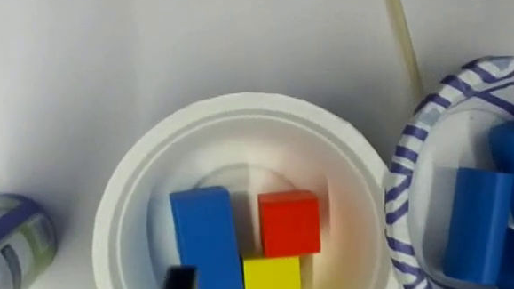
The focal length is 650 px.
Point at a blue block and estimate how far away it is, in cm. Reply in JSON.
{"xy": [202, 226], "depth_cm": 35.4}
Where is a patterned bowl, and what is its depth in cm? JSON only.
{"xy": [506, 88], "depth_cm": 36.0}
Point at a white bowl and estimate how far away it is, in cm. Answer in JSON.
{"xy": [254, 144], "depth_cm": 37.2}
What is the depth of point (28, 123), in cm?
36.8
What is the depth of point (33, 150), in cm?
37.1
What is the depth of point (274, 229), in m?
0.356
